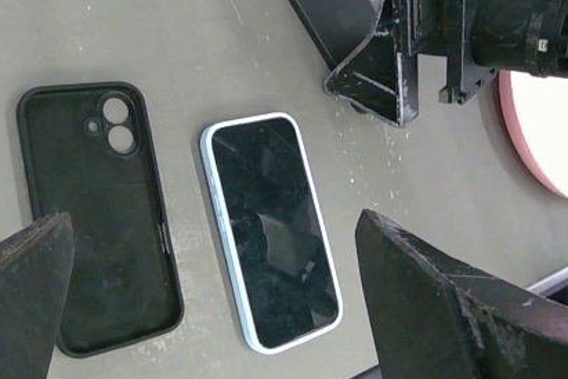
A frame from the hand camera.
Operator: What horizontal direction, left or right, takes the white phone case at column 212, row 176 to the black case at column 123, row 298 in this picture?
(A) right (B) left
Robot: B
Operator: Say the robot moves its gripper 5.3 cm forward in the direction it's pointing. Would the fingertips end up short of where they'd be level with the white phone case at column 212, row 176?
(A) Yes (B) No
Robot: A
Operator: If the gripper travels 9.7 cm the way it's pointing, do its fingertips pass the point level with the black case at column 123, row 298?
(A) No (B) Yes
Robot: B
Operator: With the white phone case at column 212, row 176 as the reference, is the black case at column 123, row 298 down or up on screen?
(A) up (B) down
Robot: B
